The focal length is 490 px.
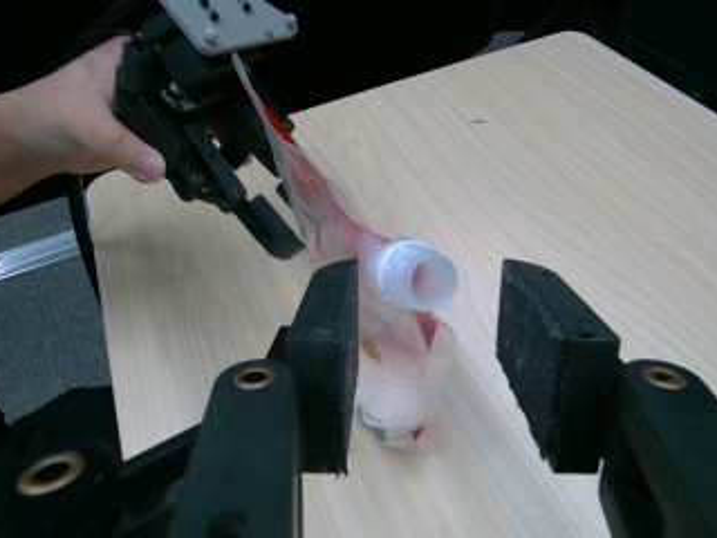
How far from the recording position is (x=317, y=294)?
8.8 cm

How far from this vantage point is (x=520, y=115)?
490 mm

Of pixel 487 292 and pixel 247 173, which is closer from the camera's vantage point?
pixel 487 292

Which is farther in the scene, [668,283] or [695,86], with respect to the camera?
[695,86]

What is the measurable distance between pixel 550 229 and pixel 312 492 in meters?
0.269

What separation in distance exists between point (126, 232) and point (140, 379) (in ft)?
0.495

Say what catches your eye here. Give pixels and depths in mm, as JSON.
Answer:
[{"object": "open spout", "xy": [415, 272], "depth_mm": 135}]

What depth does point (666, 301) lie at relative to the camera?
13.44 inches

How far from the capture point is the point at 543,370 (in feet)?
0.258

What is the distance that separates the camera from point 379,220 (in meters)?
0.417

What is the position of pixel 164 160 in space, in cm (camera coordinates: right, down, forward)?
(-10.6, -6.0, 27.3)

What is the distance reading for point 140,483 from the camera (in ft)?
0.214

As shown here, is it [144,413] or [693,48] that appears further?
[693,48]

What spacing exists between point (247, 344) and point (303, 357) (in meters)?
0.292

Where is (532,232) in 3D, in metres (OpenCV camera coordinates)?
(0.144, -0.031, 0.394)

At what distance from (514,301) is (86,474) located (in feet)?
0.238

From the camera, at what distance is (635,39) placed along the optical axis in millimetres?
1337

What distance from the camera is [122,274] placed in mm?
406
